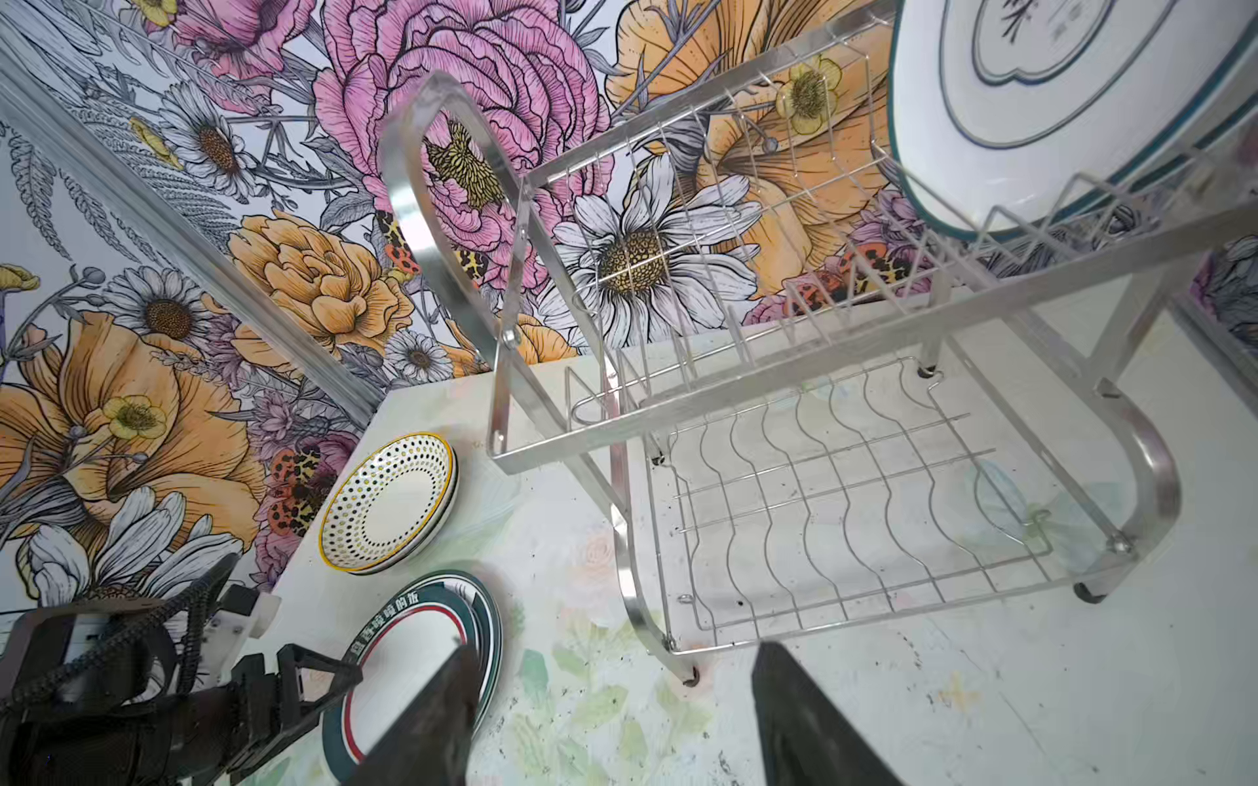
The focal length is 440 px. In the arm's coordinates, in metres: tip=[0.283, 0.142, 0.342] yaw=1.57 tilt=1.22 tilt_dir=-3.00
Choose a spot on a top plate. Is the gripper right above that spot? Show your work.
Top plate: pixel (1037, 91)
Where the gripper would land: (772, 783)
Error right in the image ≈ 0.189 m
Error up in the image ≈ 0.196 m
Image right, in the arm's axes = (cos(yaw), sin(yaw)) = (cos(1.57), sin(1.57)) = (0.001, 1.000)
Image up, in the arm's axes = (-sin(yaw), cos(yaw)) = (-1.000, 0.001)
Move = error right * image right + error up * image up = 0.189 * (0.001, 1.000) + 0.196 * (-1.000, 0.001) = (-0.196, 0.189) m
Goal = tip + move = (0.283, 0.142) + (-0.196, 0.189) = (0.087, 0.331) m
Length of the move = sqrt((-0.196)^2 + 0.189^2) = 0.272 m
Lined up (within 0.02 m)? 0.272 >= 0.02, so no
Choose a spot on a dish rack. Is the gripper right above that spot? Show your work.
Dish rack: pixel (801, 456)
Where the gripper would land: (772, 783)
Error right in the image ≈ 0.092 m
Error up in the image ≈ 0.258 m
Image right, in the arm's axes = (cos(yaw), sin(yaw)) = (cos(1.57), sin(1.57)) = (0.001, 1.000)
Image up, in the arm's axes = (-sin(yaw), cos(yaw)) = (-1.000, 0.001)
Move = error right * image right + error up * image up = 0.092 * (0.001, 1.000) + 0.258 * (-1.000, 0.001) = (-0.258, 0.092) m
Goal = tip + move = (0.283, 0.142) + (-0.258, 0.092) = (0.025, 0.234) m
Length of the move = sqrt((-0.258)^2 + 0.092^2) = 0.274 m
Lined up (within 0.02 m)? 0.274 >= 0.02, so no
